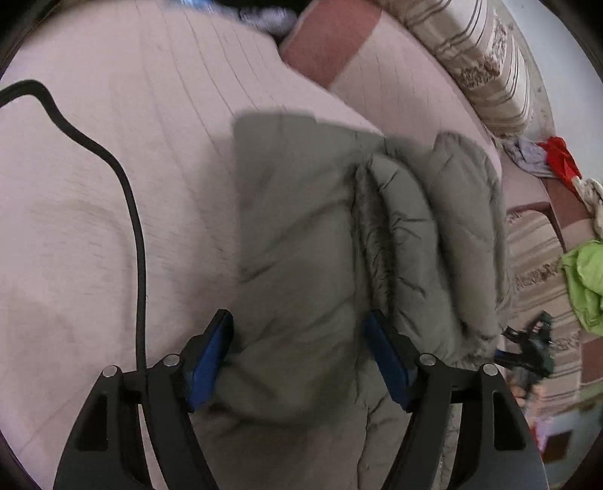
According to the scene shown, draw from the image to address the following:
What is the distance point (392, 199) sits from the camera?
12.3cm

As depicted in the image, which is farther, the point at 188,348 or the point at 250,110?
the point at 250,110

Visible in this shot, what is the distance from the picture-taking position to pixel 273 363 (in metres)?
0.097

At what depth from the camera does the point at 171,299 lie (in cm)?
9.0

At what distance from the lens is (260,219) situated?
0.402 feet

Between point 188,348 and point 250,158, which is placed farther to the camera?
point 250,158

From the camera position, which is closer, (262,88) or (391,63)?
(262,88)

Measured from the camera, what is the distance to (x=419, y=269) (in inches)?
4.43

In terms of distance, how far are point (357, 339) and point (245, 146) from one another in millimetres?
132

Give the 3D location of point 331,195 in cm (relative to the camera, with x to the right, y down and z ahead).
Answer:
(1.8, -3.4, 13.4)

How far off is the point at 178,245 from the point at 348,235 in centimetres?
9.0

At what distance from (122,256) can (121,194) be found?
0.107 ft

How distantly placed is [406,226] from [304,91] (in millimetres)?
205

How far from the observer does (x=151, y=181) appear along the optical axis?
0.325ft

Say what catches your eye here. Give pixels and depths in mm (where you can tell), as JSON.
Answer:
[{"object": "striped pillow", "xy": [479, 56]}, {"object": "lime green cloth", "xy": [583, 283]}, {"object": "grey-green padded jacket", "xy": [323, 234], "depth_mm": 122}, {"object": "pink quilted bed", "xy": [112, 188], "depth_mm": 85}, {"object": "black cable", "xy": [132, 210]}, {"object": "pink bolster", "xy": [377, 63], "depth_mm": 279}]

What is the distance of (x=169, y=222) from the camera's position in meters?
0.100

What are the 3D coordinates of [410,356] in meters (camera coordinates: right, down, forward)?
(0.042, 0.039, 0.075)

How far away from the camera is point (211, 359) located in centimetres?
7.8
